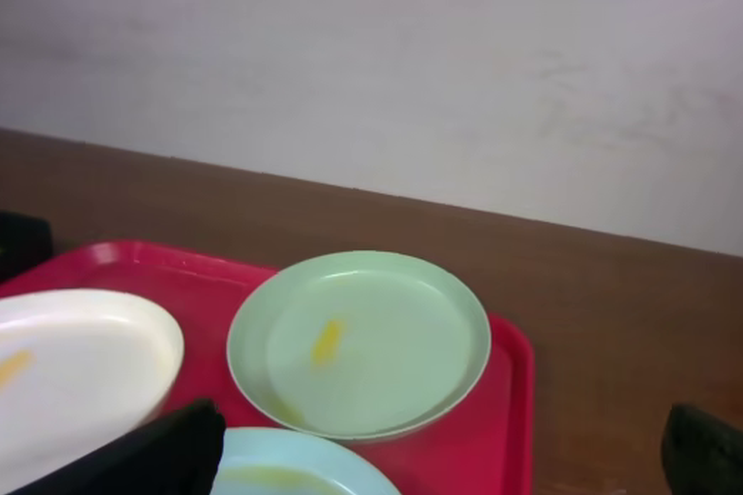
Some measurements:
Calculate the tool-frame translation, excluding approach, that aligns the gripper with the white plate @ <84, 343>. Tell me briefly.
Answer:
Shift 257 mm to the left and 124 mm down.
